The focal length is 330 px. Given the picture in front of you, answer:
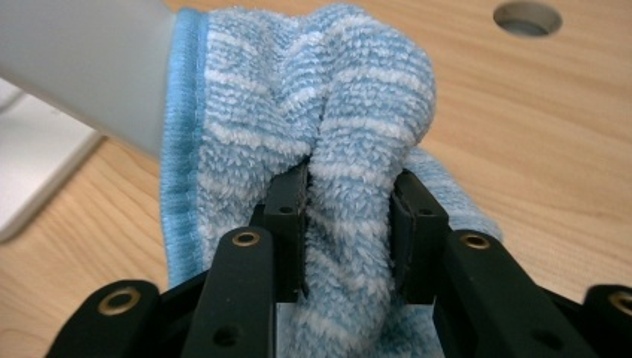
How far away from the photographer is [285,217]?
7.6 cm

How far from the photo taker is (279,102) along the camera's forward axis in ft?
0.337

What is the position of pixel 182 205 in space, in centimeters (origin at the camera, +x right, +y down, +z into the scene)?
(-4.0, 0.8, 9.8)

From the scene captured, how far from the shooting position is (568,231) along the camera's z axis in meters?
0.165

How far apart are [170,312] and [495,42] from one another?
0.912 ft

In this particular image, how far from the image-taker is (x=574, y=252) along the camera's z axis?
0.160m

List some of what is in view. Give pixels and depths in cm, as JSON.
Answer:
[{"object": "cloth", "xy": [313, 96], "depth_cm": 9.8}]

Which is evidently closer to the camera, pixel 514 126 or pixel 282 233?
pixel 282 233

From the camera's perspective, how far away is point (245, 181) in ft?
0.310

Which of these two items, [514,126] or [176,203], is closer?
[176,203]

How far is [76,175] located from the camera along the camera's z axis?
218 millimetres

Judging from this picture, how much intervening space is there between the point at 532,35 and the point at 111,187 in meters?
0.325

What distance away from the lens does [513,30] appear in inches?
9.95

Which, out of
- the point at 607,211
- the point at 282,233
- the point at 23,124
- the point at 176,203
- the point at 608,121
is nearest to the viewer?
the point at 282,233

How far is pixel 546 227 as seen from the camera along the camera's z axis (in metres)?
0.168

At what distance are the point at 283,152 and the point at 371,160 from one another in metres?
0.026

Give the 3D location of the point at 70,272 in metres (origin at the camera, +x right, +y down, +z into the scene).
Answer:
(-0.138, 0.053, 0.181)

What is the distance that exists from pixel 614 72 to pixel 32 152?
0.407m
